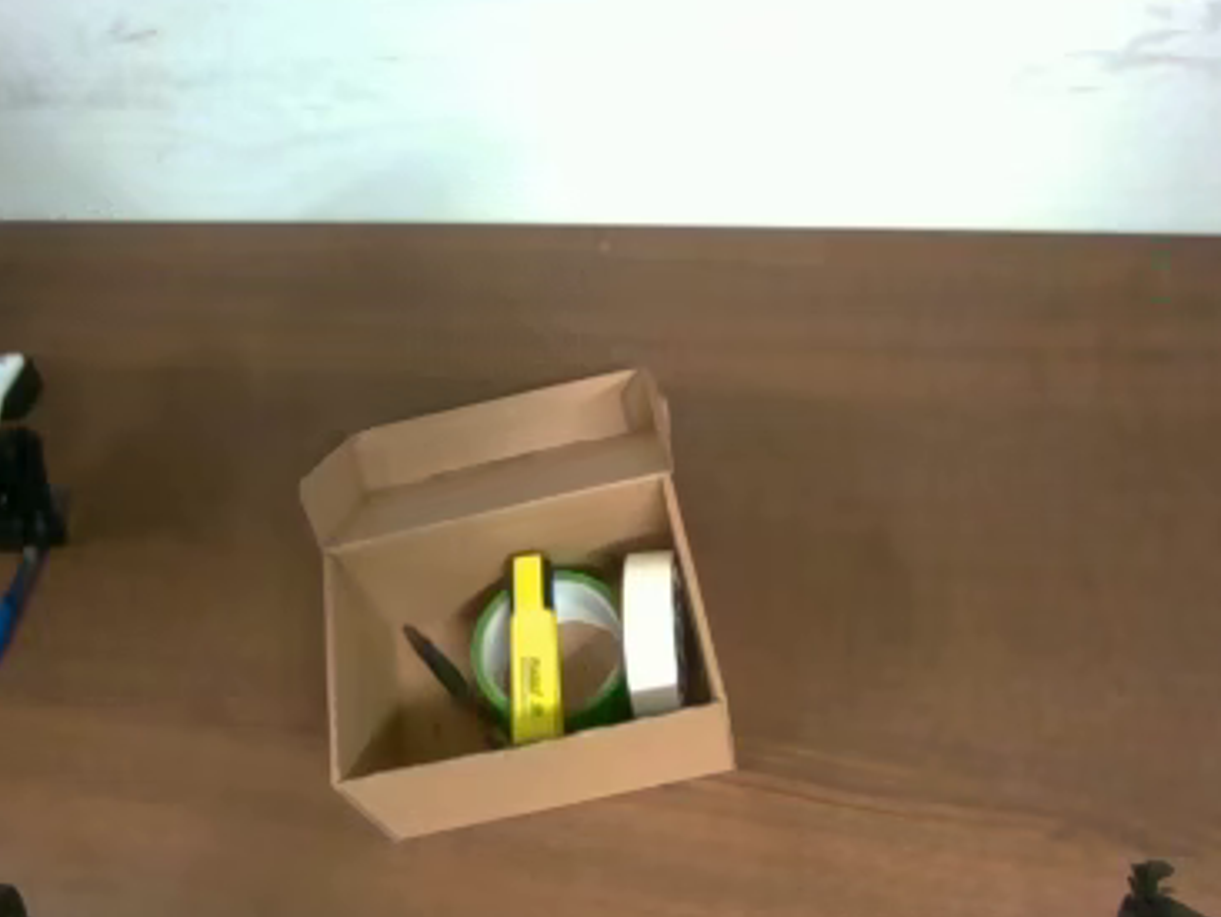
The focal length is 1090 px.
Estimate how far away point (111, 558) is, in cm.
73.7
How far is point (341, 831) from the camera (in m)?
0.612
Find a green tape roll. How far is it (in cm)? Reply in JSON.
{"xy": [588, 605], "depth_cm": 59.7}
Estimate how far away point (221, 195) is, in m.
0.870
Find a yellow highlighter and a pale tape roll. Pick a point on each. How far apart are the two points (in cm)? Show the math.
Yellow highlighter: at (535, 645), depth ~ 57.1 cm
Pale tape roll: at (645, 571), depth ~ 56.4 cm
Difference across the image ~ 6.9 cm
Depth difference = 57.1 - 56.4 = 0.7 cm
Distance = sqrt(difference across the image**2 + depth difference**2) = sqrt(6.9**2 + 0.7**2) = 6.9 cm
